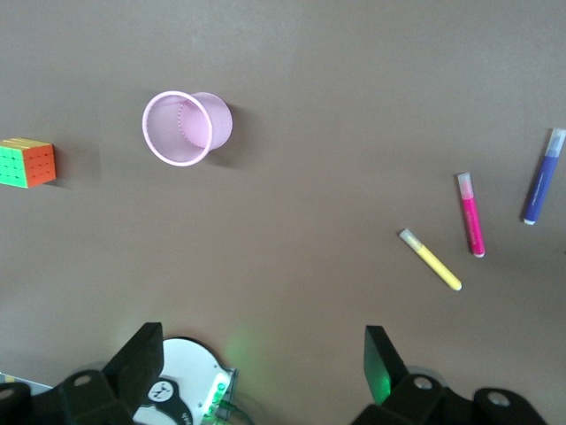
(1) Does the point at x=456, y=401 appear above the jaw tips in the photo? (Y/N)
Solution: N.
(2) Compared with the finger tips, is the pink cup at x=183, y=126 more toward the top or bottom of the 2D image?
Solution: Top.
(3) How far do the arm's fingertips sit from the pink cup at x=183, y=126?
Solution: Approximately 42cm.
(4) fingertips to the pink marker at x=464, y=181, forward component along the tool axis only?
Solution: Approximately 32cm.
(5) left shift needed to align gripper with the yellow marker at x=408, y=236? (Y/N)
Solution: N.
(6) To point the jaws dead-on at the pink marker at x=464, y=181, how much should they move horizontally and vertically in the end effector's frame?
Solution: 26cm to the right; 8cm up.
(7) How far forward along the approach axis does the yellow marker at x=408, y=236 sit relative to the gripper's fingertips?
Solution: Approximately 35cm.
